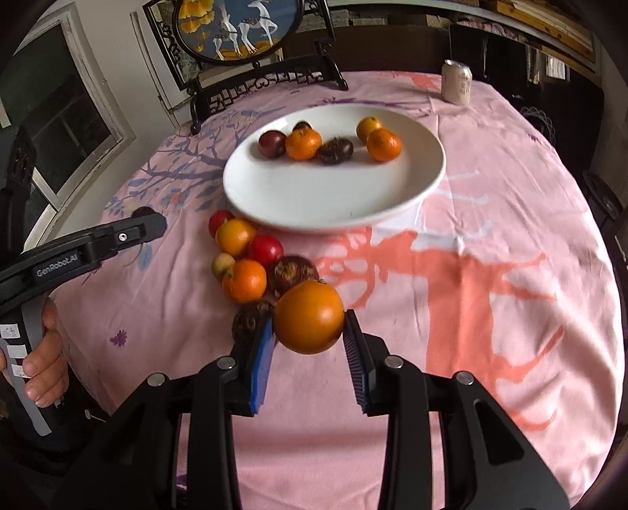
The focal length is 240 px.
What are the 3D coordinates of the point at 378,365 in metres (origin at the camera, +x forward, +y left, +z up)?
(0.075, -0.023, -0.037)

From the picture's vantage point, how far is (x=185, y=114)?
124.0cm

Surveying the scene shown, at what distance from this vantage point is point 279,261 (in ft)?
0.628

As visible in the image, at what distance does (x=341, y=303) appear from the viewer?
0.113 meters

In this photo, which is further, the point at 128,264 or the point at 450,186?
the point at 128,264

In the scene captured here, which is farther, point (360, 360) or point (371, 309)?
point (371, 309)

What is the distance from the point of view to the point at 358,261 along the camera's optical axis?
0.659ft

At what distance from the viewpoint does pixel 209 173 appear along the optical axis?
0.336 metres

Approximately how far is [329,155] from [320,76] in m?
0.411

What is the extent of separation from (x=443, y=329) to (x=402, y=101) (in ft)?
1.371

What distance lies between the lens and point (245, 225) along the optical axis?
21.5 centimetres

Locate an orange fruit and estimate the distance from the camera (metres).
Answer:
[308,317], 0.104 metres

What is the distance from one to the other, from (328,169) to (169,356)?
259 millimetres

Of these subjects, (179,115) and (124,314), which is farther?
(179,115)

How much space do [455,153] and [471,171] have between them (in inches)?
1.58

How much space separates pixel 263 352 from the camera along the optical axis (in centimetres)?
8.4

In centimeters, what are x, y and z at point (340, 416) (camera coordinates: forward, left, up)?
(13.3, -2.0, -10.6)

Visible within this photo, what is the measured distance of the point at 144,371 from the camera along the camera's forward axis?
169 millimetres
